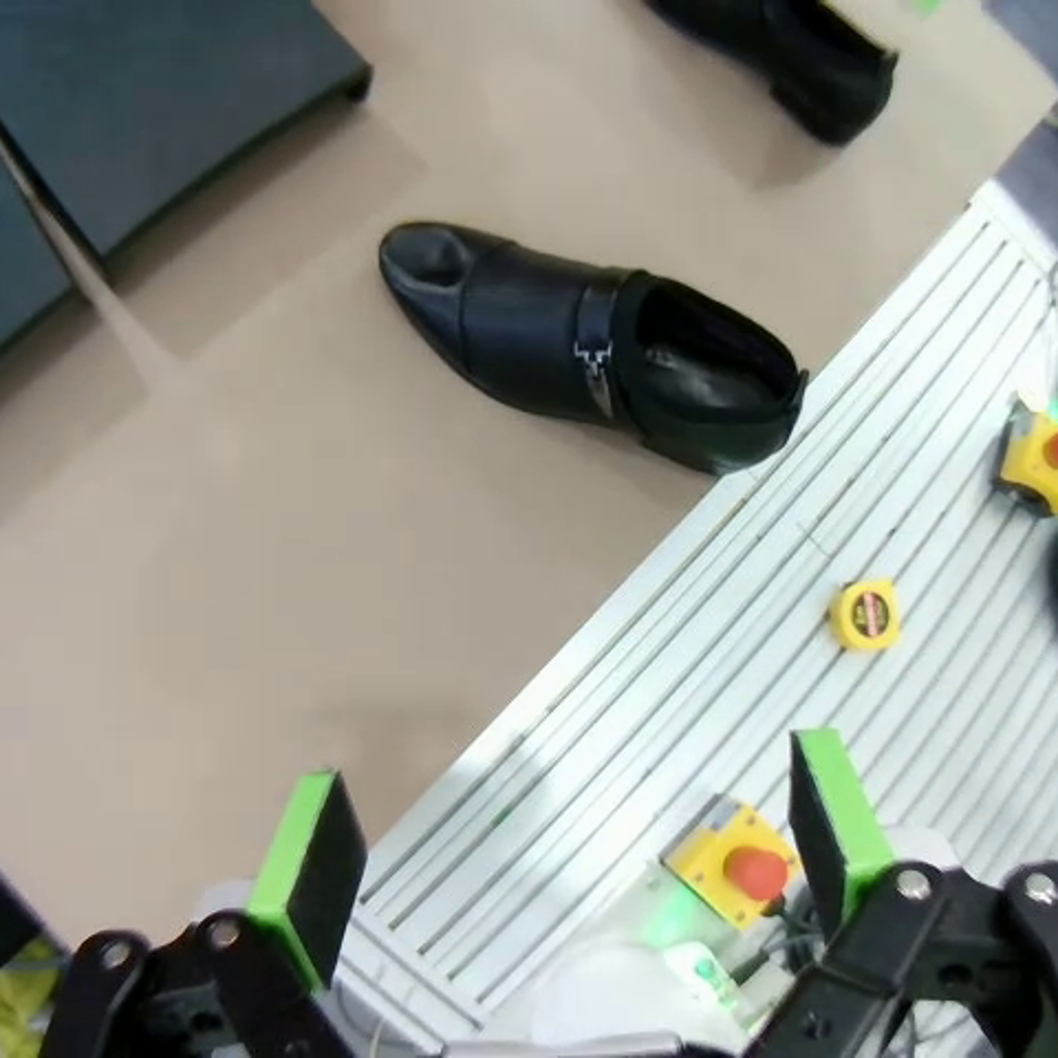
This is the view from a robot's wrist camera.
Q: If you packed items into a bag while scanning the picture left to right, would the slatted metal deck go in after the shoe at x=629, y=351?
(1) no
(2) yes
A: (2)
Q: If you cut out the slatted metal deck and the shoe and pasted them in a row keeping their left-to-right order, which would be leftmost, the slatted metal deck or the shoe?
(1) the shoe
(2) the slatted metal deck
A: (1)
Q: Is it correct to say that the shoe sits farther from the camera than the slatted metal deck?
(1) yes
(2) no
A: (2)
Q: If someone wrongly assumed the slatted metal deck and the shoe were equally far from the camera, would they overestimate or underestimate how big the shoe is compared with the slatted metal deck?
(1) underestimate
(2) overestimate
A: (2)
